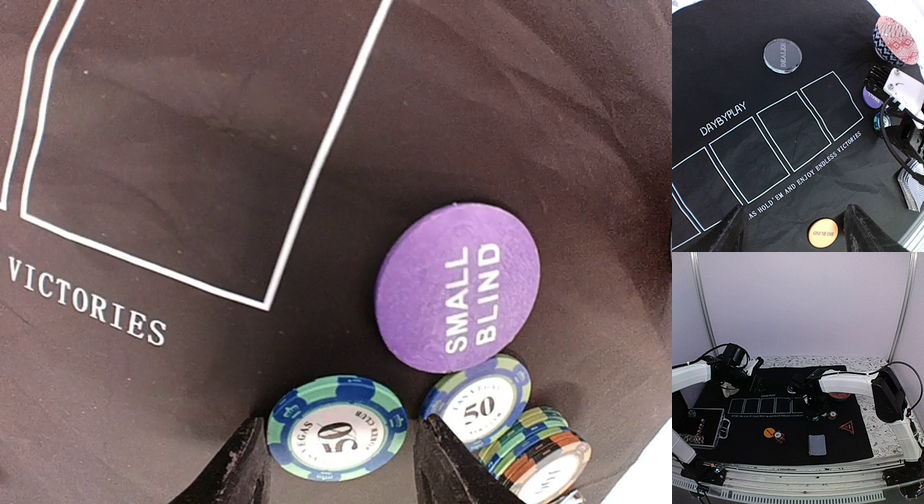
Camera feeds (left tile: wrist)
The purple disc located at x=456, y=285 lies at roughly 85 millimetres from the camera.
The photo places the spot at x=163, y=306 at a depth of 79 millimetres.
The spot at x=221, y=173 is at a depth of 73 millimetres.
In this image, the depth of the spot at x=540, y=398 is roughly 107 millimetres.
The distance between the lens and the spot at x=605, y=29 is 74 millimetres.
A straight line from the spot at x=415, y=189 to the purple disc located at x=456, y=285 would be 26 millimetres long.
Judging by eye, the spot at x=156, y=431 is 88 millimetres from the camera.
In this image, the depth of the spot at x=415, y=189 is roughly 80 millimetres.
